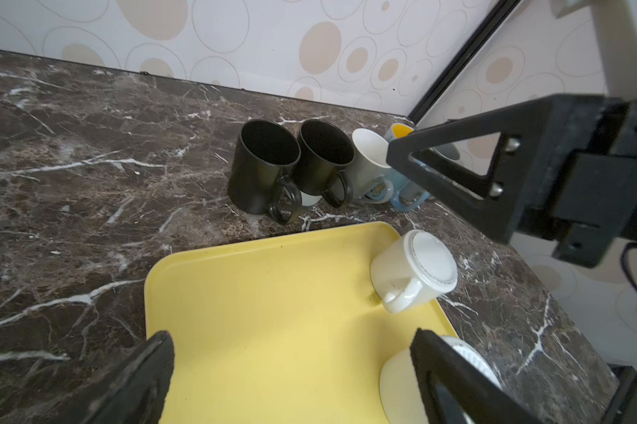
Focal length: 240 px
Which should be considered farther from the gripper's fingertips, the white mug located at (414, 268) or the black mug located at (266, 151)?
black mug
What horizontal direction, left or right, takes the white mug located at (414, 268) to the tray located at (285, 333) in this picture?
left
Is a 10 centimetres forward movement of the gripper going to overshoot the tray located at (285, 333) with the fingertips?
No.
